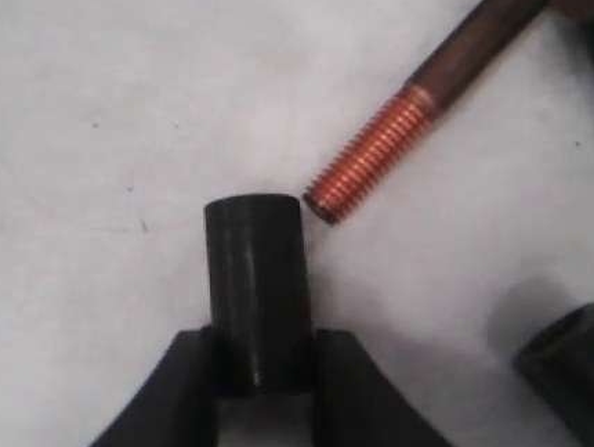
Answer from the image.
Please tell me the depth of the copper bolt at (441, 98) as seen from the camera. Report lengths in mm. roughly 126 millimeters
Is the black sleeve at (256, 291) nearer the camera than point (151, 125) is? yes
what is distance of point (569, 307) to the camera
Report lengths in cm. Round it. roughly 13 centimeters
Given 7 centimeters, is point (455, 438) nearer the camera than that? no
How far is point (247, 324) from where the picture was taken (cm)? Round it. roughly 11 centimeters
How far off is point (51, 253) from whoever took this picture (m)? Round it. roughly 0.13 meters
